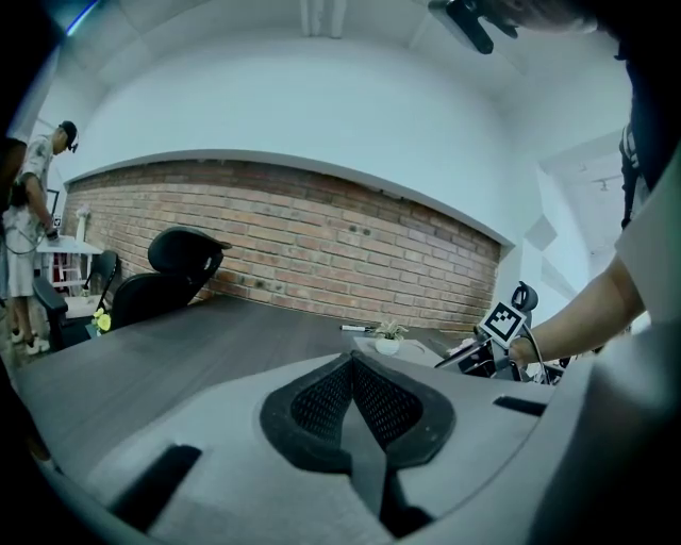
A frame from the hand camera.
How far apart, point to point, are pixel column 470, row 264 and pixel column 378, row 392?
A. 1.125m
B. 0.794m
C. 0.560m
A
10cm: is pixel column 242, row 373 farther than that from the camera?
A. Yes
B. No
A
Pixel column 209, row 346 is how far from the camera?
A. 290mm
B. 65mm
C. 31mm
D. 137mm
A
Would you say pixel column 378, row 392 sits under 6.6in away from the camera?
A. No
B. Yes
B
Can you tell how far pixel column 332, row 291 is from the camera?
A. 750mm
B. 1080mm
A
